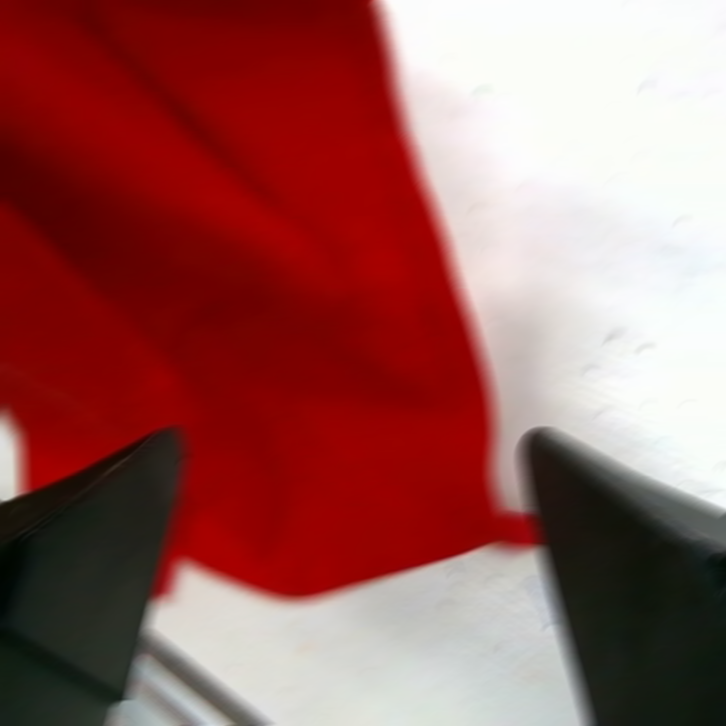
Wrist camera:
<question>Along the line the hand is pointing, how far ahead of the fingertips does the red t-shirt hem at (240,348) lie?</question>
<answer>approx. 132mm</answer>
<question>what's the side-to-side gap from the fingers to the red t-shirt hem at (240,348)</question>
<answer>61mm left</answer>
